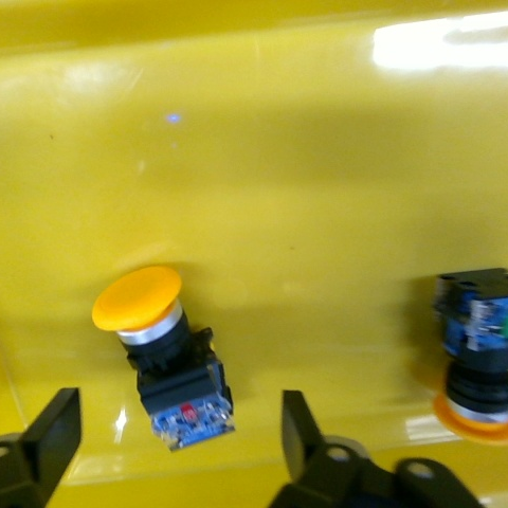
If I'm looking through this camera, how far away is the yellow tray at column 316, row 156?
A. 11.0cm B. 17.2cm C. 7.0cm

B

Left of the end effector or right of it, where's the yellow tray?
A. left B. right

B

Does the robot need to move its hand up or down, as its camera sees things, to point at the yellow tray?
A. up B. down

A

